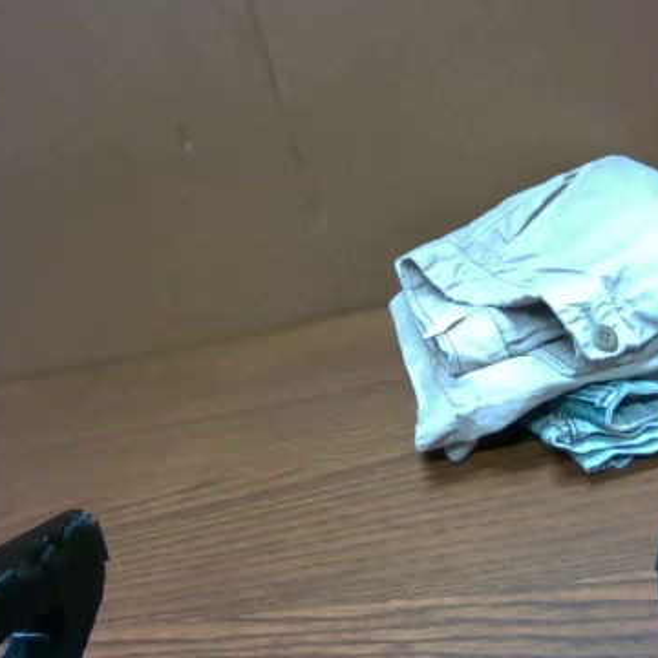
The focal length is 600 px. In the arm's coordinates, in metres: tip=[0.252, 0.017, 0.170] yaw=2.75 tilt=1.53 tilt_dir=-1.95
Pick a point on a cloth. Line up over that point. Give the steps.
Cloth: at (627, 419)
Where the gripper would land: below the image
Offset right in the image ≈ 0.104 m
Offset up in the image ≈ 0.210 m
Image right, in the arm's axes = (cos(yaw), sin(yaw)) = (cos(2.75), sin(2.75)) = (-0.924, 0.382)
Image up, in the arm's axes = (-sin(yaw), cos(yaw)) = (-0.382, -0.924)
Move = offset right × image right + offset up × image up = 0.104 × (-0.924, 0.382) + 0.210 × (-0.382, -0.924) = (-0.176, -0.154) m
New position = tip + move = (0.252, 0.017) + (-0.176, -0.154) = (0.076, -0.137) m
Distance to move = √((-0.176)² + (-0.154)²) = 0.234 m
Lined up to begin with (within 0.02 m)? 0.234 ≥ 0.02, so no
